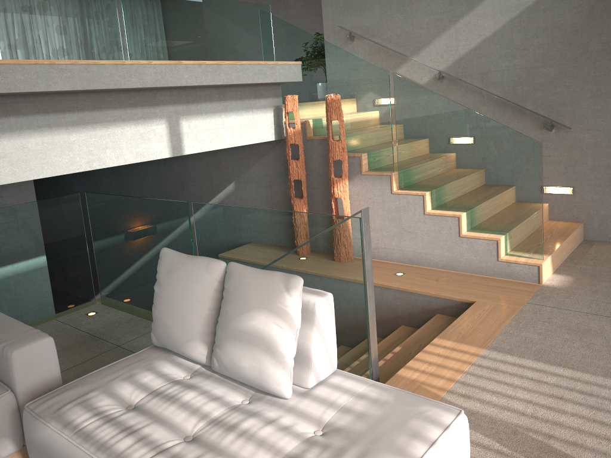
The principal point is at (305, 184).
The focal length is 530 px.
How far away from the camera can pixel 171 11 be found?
431cm

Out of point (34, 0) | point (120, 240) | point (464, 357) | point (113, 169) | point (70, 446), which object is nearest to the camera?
point (70, 446)

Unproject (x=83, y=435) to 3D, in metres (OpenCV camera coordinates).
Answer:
(-0.84, 0.95, 2.00)

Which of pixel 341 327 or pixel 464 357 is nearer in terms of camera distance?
pixel 341 327

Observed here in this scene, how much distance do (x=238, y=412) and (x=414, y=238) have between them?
3054mm

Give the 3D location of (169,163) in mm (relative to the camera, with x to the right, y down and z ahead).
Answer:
(-1797, -278, 6950)

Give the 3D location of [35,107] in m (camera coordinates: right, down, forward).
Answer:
(-1.84, -0.53, 3.59)

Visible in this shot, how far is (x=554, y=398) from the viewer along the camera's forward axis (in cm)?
266

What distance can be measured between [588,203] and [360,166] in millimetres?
2274

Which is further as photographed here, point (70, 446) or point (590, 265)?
point (590, 265)

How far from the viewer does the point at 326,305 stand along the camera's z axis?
2.28 m

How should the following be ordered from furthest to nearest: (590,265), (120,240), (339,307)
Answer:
(590,265), (120,240), (339,307)

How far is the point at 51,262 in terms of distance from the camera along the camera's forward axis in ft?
13.9

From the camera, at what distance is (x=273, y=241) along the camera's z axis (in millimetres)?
3081

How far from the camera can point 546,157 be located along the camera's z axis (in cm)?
532

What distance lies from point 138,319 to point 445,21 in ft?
14.2

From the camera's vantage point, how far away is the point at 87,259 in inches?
175

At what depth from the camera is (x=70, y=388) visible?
92.3 inches

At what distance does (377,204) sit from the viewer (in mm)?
5012

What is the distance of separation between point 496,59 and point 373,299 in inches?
139

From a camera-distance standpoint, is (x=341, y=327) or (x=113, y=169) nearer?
(x=341, y=327)

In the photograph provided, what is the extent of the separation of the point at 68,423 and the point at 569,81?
4976mm

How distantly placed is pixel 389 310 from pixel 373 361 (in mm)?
1481
